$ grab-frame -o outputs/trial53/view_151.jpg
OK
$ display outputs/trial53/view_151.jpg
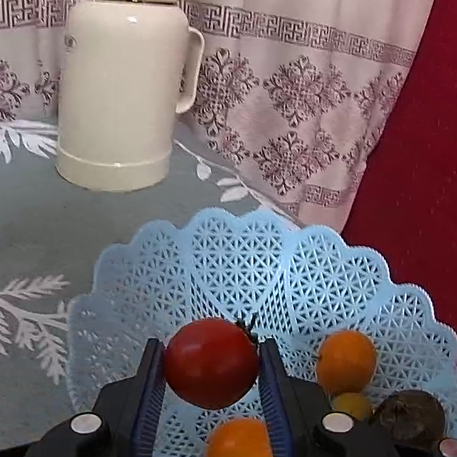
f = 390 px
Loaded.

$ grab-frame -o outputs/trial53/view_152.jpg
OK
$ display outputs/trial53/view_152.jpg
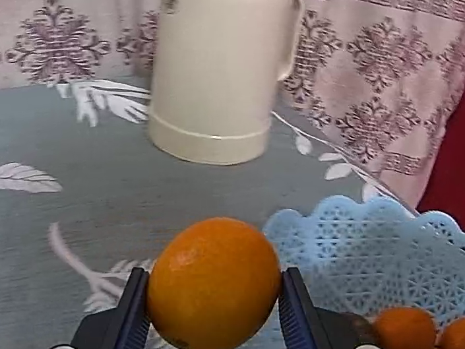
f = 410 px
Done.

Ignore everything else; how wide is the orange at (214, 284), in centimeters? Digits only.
3.6
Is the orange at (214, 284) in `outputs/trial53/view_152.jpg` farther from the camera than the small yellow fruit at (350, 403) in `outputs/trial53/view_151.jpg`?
Nope
